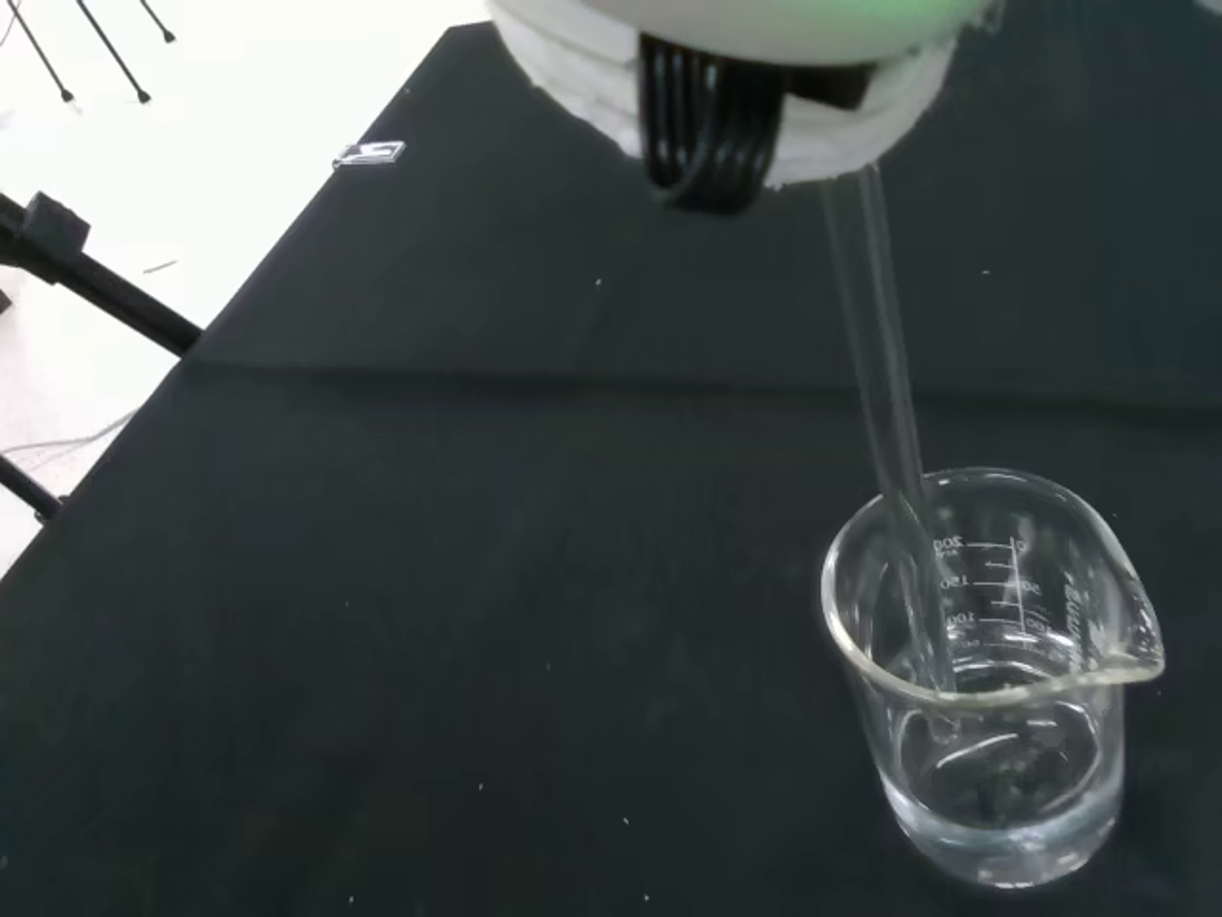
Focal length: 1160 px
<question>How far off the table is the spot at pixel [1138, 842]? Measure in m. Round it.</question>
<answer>0.00 m</answer>
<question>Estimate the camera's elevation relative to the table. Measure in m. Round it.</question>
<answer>0.32 m</answer>
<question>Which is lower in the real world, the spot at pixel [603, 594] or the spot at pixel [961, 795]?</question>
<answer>the spot at pixel [603, 594]</answer>
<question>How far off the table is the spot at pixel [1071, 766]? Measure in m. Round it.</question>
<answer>0.05 m</answer>
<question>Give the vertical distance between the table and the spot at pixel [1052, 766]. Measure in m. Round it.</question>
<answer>0.05 m</answer>
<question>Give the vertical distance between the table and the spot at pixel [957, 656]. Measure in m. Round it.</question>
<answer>0.03 m</answer>
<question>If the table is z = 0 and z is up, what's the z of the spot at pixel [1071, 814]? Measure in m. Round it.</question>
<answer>0.03 m</answer>
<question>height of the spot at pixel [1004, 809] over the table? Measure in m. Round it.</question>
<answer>0.05 m</answer>
